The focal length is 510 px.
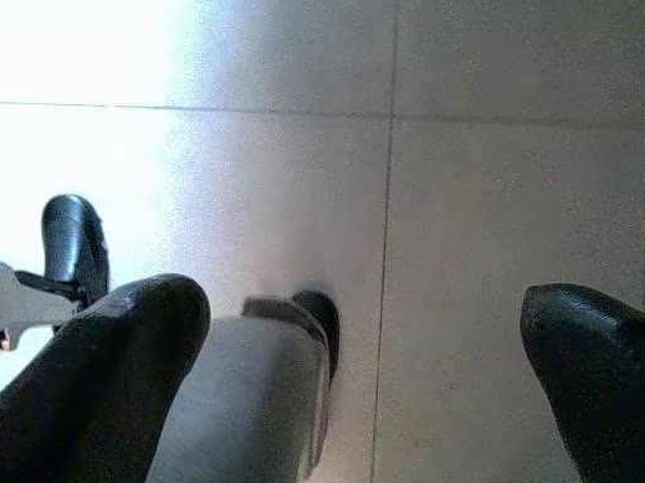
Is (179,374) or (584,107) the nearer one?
(179,374)

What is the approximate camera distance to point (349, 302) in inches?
23.11

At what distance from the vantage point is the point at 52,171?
1.948ft

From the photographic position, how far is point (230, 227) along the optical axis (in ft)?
1.93

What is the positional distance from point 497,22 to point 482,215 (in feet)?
0.69

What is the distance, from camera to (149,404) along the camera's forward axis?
79 millimetres

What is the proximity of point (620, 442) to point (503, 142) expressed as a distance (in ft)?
1.74

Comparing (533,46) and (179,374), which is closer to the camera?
(179,374)

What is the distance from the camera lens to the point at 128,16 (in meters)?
0.57

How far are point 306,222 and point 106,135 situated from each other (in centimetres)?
25.6

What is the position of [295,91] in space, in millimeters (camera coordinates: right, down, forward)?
(-31, -168, 562)

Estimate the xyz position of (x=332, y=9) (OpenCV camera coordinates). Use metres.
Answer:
(0.011, -0.254, 0.548)

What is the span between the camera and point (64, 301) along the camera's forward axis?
1.529ft

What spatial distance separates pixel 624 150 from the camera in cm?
56.0

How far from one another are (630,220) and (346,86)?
358 millimetres

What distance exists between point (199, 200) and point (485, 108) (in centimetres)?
34.1

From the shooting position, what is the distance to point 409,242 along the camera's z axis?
575mm

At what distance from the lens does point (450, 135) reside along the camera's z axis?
1.834 feet

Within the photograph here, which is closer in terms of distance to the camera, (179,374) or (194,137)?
(179,374)

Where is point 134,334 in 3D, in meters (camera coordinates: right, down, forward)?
(-0.028, 0.014, 0.073)

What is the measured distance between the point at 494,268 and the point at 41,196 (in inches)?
21.35
